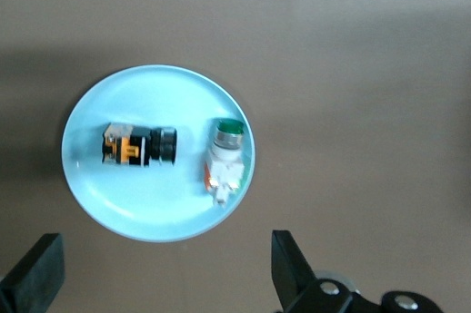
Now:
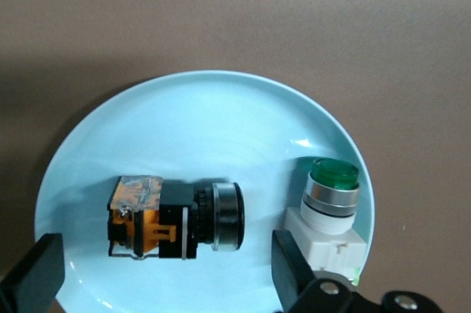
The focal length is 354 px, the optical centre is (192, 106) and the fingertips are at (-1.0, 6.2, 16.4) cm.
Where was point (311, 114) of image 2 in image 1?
[221, 94]
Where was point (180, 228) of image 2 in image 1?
[140, 148]
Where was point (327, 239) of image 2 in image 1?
[222, 161]
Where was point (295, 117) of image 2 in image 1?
[212, 95]
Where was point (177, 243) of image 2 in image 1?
[139, 157]
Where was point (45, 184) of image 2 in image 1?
[68, 125]
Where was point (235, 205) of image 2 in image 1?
[171, 139]
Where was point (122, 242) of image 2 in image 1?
[109, 154]
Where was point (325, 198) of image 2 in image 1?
[223, 138]
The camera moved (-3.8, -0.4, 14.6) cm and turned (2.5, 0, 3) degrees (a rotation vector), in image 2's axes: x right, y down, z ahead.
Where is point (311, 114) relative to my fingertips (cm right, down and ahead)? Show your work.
Same point in image 1: (221, 94)
Lens distortion: small
With the camera's turn undone = (221, 94) rotated by (-2.5, 0, -3) degrees = (221, 108)
Disparity in x = 221 - 311 = -90 px
Pixels from centre = 221 - 192 = 29 px
Depth = (focal length * move right - pixels from centre * move ahead) / disparity = (354 * (-3.8) - 29 * 14.6) / (-90) = (-1345.2 - 423.4) / (-90) = -1768.6 / (-90) = 19.7 cm
Right of the camera = (x - centre x) * depth / focal length = (311 - 192) * 19.7 / 354 = 6.6 cm
Down from the camera = (y - centre y) * depth / focal length = (114 - 106) * 19.7 / 354 = 0.4 cm
Offset = (right, down, depth) - fingertips = (6.6, 0.4, 19.7) - (-1.0, 6.2, 16.4) = (7.6, -5.8, 3.3) cm
Would the fingertips close on that exact spot? no
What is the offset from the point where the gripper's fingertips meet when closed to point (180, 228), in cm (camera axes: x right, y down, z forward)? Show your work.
Same point in image 1: (140, 148)
Lens distortion: small
With the camera's turn undone = (140, 148) rotated by (-2.5, 0, -3) degrees = (142, 166)
Disparity in y = 166 - 228 = -62 px
Pixels from centre = 166 - 106 = 60 px
Depth = (focal length * move down - pixels from centre * move ahead) / disparity = (354 * (-0.4) - 60 * 14.6) / (-62) = (-141.6 - 876) / (-62) = -1017.6 / (-62) = 16.4 cm
Right of the camera = (x - centre x) * depth / focal length = (180 - 192) * 16.4 / 354 = -0.6 cm
Down from the camera = (y - centre y) * depth / focal length = (228 - 106) * 16.4 / 354 = 5.7 cm
Offset = (right, down, depth) - fingertips = (-0.6, 5.7, 16.4) - (-1.0, 6.2, 16.4) = (0.4, -0.5, 0.0) cm
Would the fingertips close on that exact spot? yes
